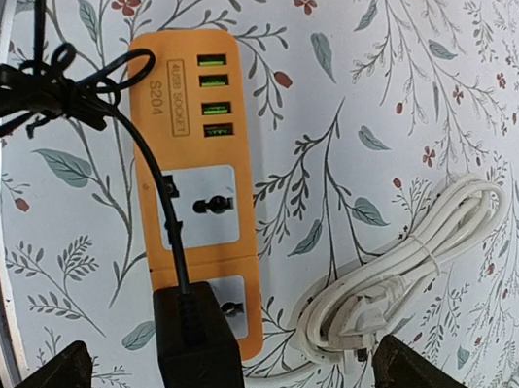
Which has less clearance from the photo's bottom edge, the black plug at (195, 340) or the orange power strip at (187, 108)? The black plug.
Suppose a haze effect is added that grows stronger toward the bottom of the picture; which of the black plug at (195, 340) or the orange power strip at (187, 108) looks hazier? The black plug.
